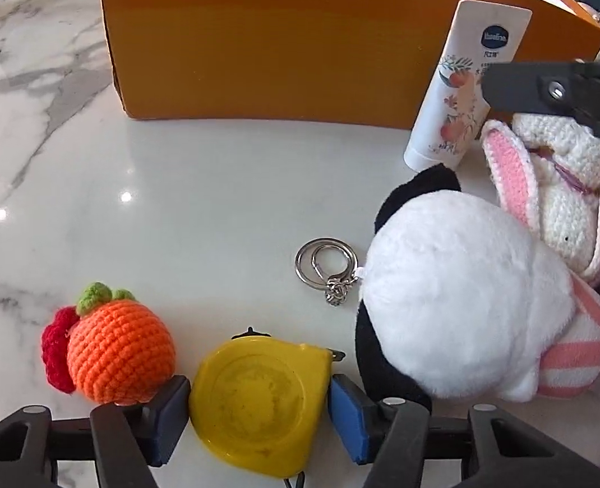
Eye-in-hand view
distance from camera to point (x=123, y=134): 23.2 centimetres
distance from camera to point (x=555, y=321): 13.1 centimetres
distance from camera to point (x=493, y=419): 8.5 centimetres
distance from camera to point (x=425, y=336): 13.4 centimetres
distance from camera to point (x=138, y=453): 7.0 centimetres
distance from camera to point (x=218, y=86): 22.6 centimetres
